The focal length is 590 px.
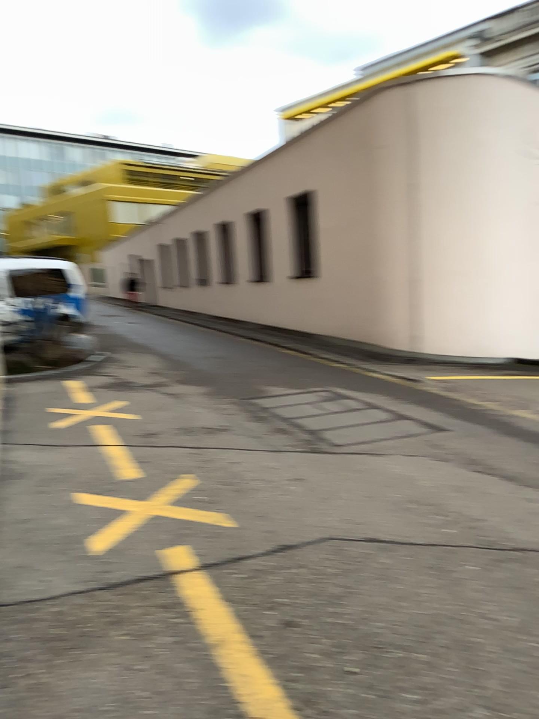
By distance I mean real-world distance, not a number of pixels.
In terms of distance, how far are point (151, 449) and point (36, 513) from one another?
1.38 meters

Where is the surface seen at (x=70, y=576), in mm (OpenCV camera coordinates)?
(-986, 1115, 2957)

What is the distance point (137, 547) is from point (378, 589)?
1.32m

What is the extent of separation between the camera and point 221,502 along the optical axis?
3.87 m

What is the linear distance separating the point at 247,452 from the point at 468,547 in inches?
84.6

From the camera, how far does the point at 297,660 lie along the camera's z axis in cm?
229

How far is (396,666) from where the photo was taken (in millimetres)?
2242

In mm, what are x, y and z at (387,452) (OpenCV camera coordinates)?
(964, 814, 4809)

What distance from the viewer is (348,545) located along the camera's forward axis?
10.6 ft

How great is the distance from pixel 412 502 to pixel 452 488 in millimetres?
388

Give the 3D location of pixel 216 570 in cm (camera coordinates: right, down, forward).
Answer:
(-26, 111, 301)

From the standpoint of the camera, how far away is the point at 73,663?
2.28m

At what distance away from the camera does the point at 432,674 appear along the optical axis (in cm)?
219

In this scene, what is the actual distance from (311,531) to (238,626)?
1.00m

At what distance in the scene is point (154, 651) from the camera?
2348 millimetres

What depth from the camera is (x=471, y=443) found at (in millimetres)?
4938

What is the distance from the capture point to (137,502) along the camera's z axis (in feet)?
12.7
